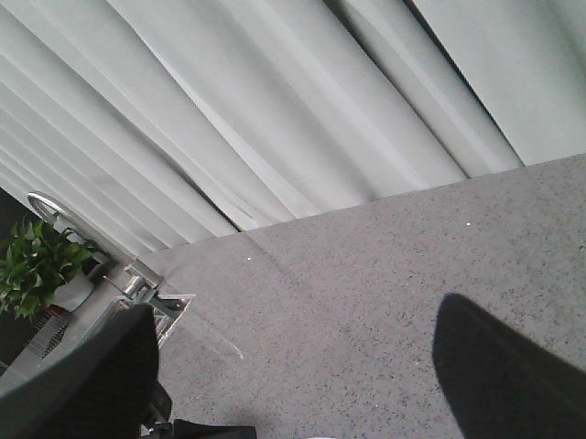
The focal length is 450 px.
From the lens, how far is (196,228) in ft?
3.856

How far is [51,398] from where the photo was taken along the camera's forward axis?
7.3 cm

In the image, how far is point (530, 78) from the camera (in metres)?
0.461

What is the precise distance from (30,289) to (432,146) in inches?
57.93

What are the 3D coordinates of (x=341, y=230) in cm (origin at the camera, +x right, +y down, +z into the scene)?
(7.5, 3.3, 73.4)

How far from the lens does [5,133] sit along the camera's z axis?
4.160ft

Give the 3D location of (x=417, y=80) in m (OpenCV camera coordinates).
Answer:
(0.143, -0.153, 0.534)

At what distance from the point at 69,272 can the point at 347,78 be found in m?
1.414

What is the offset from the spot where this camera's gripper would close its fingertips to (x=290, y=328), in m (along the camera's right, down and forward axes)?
(-0.009, 0.136, 0.515)

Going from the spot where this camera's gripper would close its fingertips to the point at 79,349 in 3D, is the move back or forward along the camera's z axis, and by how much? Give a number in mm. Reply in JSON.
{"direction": "back", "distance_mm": 28}

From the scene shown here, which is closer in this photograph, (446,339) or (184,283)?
(446,339)

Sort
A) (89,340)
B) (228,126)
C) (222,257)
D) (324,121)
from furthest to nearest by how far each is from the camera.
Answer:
(222,257) > (228,126) > (324,121) > (89,340)

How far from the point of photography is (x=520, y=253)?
452mm

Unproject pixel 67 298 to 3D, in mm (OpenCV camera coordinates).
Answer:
(-845, 327, 1666)

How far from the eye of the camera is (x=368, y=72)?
557 millimetres

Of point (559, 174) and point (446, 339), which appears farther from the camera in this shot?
point (559, 174)

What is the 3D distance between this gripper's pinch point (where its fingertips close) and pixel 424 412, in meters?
0.338

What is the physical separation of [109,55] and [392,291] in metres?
0.588

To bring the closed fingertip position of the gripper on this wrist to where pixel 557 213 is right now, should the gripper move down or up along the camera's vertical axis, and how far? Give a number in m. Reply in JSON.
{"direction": "up", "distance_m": 0.028}

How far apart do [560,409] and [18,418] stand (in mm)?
81

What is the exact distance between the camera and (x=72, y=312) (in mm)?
1727

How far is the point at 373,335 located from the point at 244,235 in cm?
56.4

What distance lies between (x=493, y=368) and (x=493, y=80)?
458 millimetres

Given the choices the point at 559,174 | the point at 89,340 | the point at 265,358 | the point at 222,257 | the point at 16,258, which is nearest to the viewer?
the point at 89,340

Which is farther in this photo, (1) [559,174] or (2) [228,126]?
(2) [228,126]

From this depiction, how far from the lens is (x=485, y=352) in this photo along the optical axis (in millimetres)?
91

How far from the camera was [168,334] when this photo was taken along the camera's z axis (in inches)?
36.19
